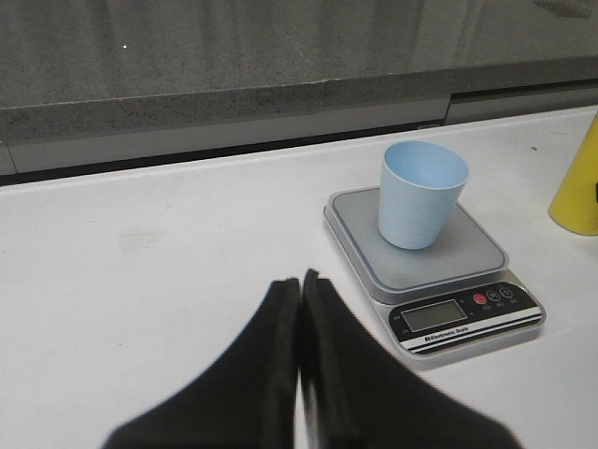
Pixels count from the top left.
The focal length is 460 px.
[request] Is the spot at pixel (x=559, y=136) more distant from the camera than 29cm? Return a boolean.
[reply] true
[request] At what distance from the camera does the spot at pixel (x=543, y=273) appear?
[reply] Close to 47.7cm.
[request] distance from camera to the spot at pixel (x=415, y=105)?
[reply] 67.8cm.
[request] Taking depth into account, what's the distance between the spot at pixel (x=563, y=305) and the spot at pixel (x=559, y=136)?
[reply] They're about 36.6cm apart.
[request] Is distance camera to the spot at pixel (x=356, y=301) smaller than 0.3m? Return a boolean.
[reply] false
